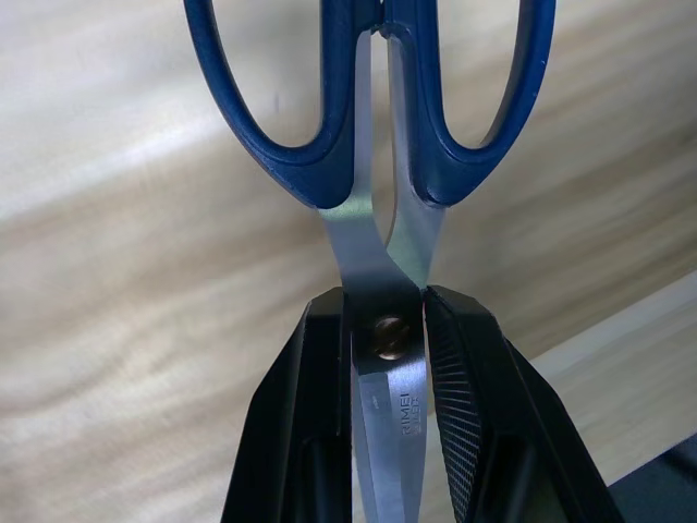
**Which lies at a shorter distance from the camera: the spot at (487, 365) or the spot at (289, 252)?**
spot at (487, 365)

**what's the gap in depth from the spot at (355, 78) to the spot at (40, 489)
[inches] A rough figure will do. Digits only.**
3

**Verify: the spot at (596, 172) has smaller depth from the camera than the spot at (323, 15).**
no

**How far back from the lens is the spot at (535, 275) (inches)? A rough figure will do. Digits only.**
7

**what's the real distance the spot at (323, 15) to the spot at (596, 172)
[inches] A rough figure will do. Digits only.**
6

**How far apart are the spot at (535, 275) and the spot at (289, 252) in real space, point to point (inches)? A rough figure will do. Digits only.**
4

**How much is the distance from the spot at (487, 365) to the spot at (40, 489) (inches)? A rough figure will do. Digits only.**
7

